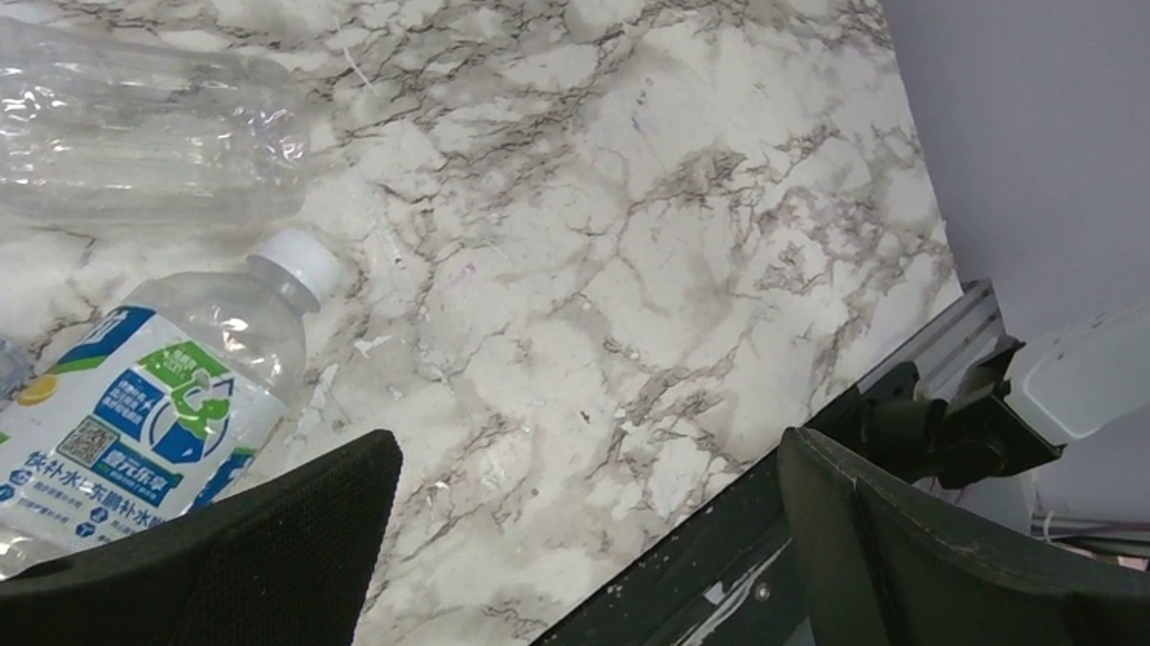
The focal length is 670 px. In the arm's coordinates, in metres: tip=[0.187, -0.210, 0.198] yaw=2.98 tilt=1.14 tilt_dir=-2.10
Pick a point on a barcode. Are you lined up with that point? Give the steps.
Barcode: at (88, 438)
Where the gripper would land if lowered vertically: (335, 447)
Offset right in the picture ~ -0.088 m
Offset up in the picture ~ 0.002 m
Picture right, in the arm's axes = (cos(yaw), sin(yaw)) = (cos(2.98), sin(2.98)) = (-0.987, 0.161)
Picture up, in the arm's axes = (-sin(yaw), cos(yaw)) = (-0.161, -0.987)
Move = offset right * picture right + offset up * picture up = -0.088 * (-0.987, 0.161) + 0.002 * (-0.161, -0.987) = (0.087, -0.016) m
Goal = tip + move = (0.187, -0.210) + (0.087, -0.016) = (0.274, -0.226) m
Distance to move = sqrt(0.087**2 + (-0.016)**2) = 0.088 m
Lined up (within 0.02 m)? 0.088 >= 0.02, so no
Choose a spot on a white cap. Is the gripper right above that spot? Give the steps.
White cap: at (293, 250)
Where the gripper would land if lowered vertically: (335, 447)
Offset right in the picture ~ -0.032 m
Offset up in the picture ~ 0.074 m
Picture right, in the arm's axes = (cos(yaw), sin(yaw)) = (cos(2.98), sin(2.98)) = (-0.987, 0.161)
Picture up, in the arm's axes = (-sin(yaw), cos(yaw)) = (-0.161, -0.987)
Move = offset right * picture right + offset up * picture up = -0.032 * (-0.987, 0.161) + 0.074 * (-0.161, -0.987) = (0.020, -0.078) m
Goal = tip + move = (0.187, -0.210) + (0.020, -0.078) = (0.207, -0.288) m
Distance to move = sqrt(0.020**2 + (-0.078)**2) = 0.081 m
Lined up (within 0.02 m)? 0.081 >= 0.02, so no
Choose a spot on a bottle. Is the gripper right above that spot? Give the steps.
Bottle: at (121, 133)
Where the gripper would land if lowered vertically: (335, 447)
Offset right in the picture ~ -0.089 m
Offset up in the picture ~ 0.122 m
Picture right, in the arm's axes = (cos(yaw), sin(yaw)) = (cos(2.98), sin(2.98)) = (-0.987, 0.161)
Picture up, in the arm's axes = (-sin(yaw), cos(yaw)) = (-0.161, -0.987)
Move = offset right * picture right + offset up * picture up = -0.089 * (-0.987, 0.161) + 0.122 * (-0.161, -0.987) = (0.068, -0.135) m
Goal = tip + move = (0.187, -0.210) + (0.068, -0.135) = (0.255, -0.345) m
Distance to move = sqrt(0.068**2 + (-0.135)**2) = 0.151 m
Lined up (within 0.02 m)? 0.151 >= 0.02, so no
